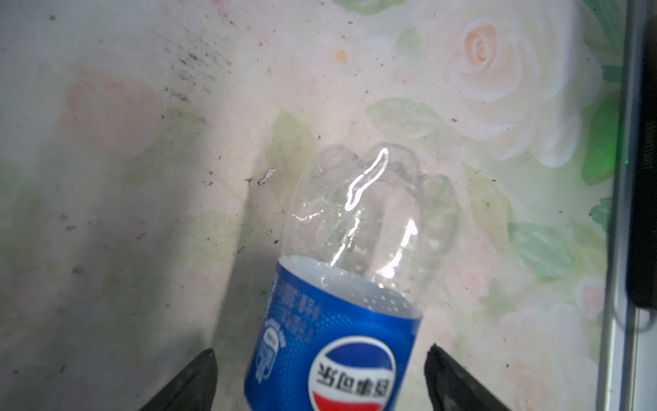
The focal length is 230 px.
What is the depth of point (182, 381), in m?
0.076
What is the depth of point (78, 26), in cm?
11.9
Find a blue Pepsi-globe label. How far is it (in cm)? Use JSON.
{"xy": [332, 353], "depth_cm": 6.2}
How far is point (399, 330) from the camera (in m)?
0.064
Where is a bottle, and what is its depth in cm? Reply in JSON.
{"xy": [370, 224], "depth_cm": 12.8}
